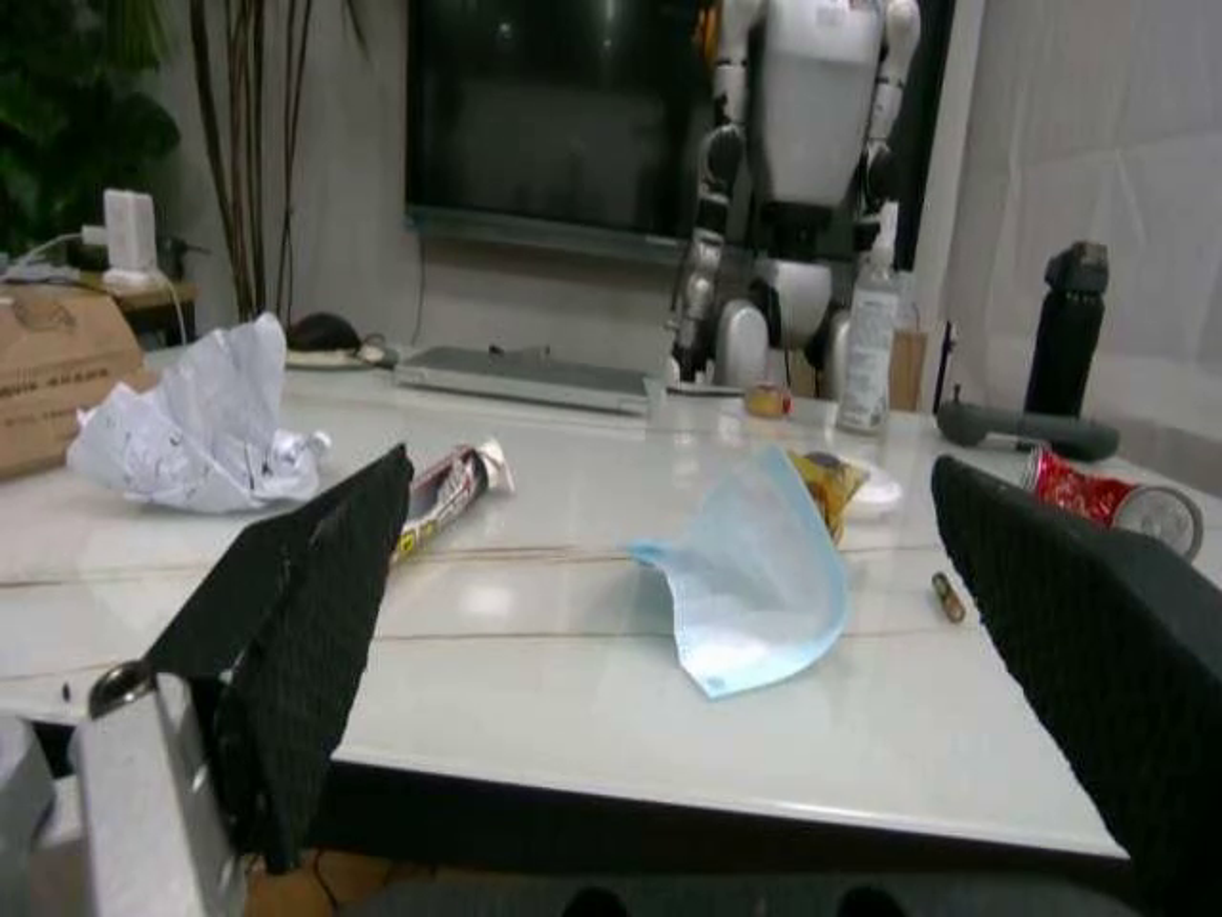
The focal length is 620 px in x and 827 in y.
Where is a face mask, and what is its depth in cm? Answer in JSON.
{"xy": [757, 574], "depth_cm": 34.4}
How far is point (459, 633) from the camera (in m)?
0.314
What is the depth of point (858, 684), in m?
0.315
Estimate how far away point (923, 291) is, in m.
2.414
